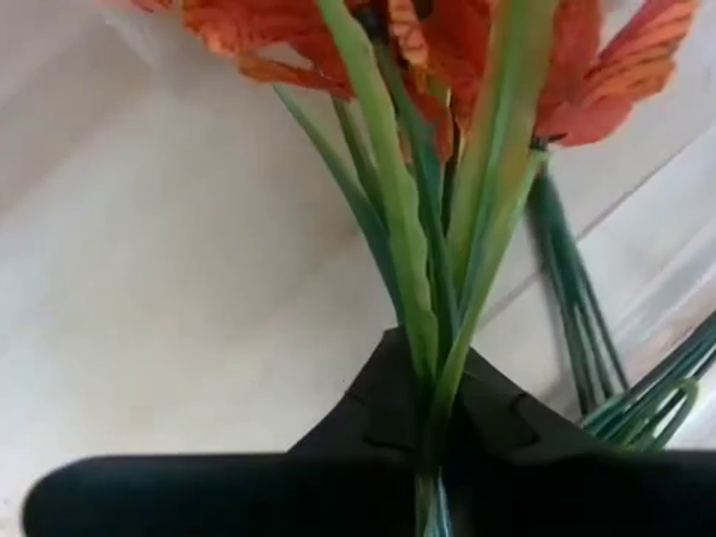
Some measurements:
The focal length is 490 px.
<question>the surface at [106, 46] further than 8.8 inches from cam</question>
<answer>No</answer>
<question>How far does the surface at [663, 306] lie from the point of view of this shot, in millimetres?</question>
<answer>I'd say 152 millimetres.</answer>
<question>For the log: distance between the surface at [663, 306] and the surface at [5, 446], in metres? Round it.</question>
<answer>Somewhere around 0.19 metres.</answer>
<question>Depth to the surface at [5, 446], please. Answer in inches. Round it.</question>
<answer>Roughly 5 inches from the viewpoint.</answer>
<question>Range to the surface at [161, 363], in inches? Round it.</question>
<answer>I'd estimate 5 inches.</answer>
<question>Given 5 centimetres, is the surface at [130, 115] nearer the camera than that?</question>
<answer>No</answer>
